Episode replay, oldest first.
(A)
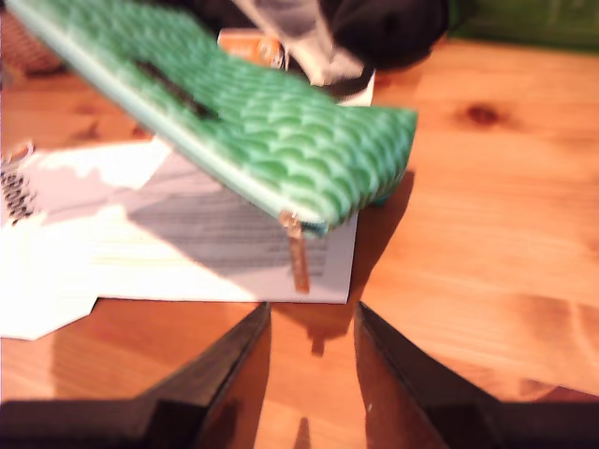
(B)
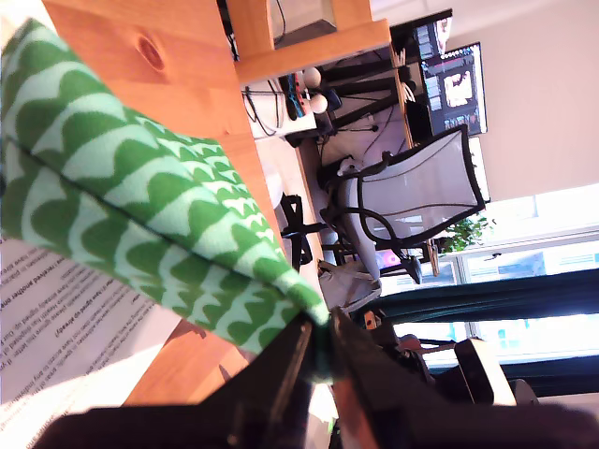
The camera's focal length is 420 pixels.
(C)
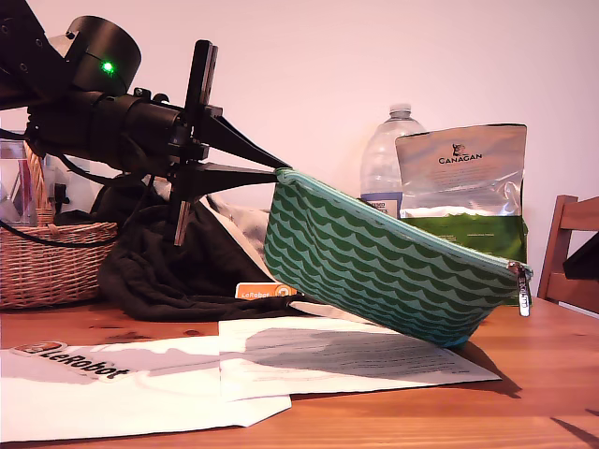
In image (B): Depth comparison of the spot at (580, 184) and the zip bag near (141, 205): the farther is the spot at (580, 184).
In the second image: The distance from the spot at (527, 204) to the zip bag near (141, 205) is 3.43m.
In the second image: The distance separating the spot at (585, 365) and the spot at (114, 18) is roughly 3.99m.
